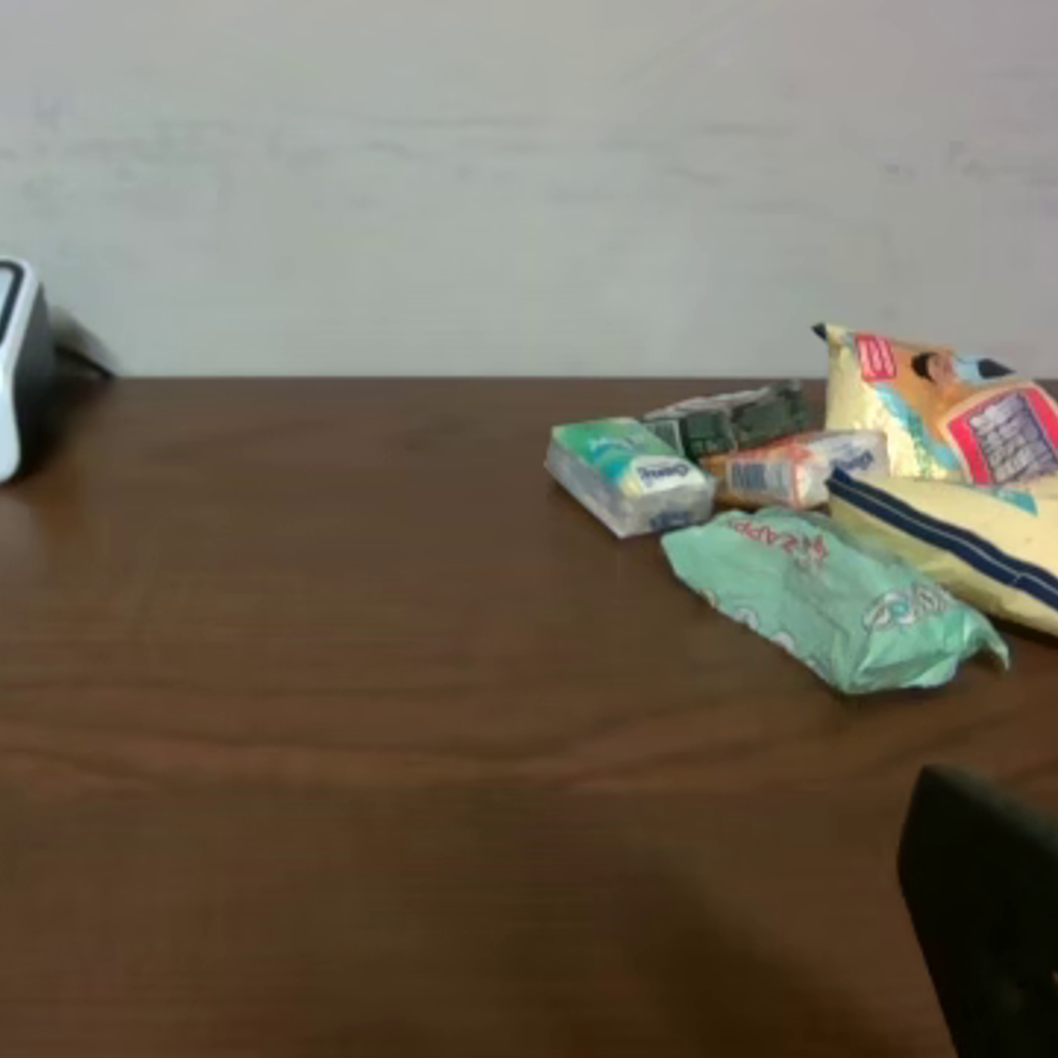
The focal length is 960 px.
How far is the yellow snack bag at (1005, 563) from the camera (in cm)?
38.5
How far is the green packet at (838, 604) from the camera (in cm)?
35.0
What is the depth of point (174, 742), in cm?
34.2
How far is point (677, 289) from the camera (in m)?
0.586
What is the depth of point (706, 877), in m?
0.289
